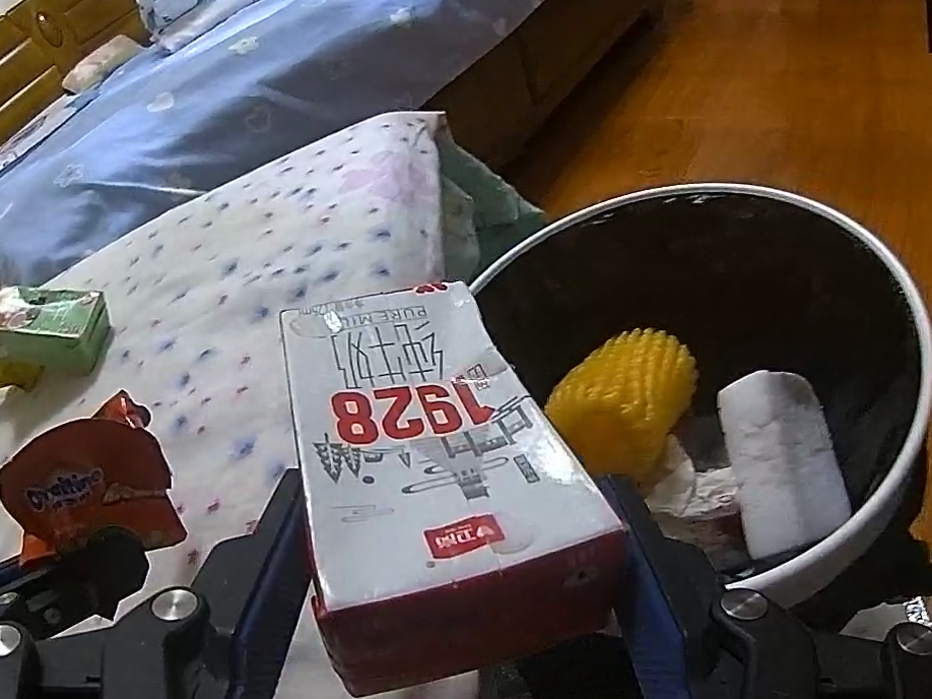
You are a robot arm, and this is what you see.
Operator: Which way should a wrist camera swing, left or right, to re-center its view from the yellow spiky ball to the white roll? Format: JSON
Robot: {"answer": "right"}
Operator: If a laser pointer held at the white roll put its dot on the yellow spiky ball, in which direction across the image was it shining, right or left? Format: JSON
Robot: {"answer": "left"}
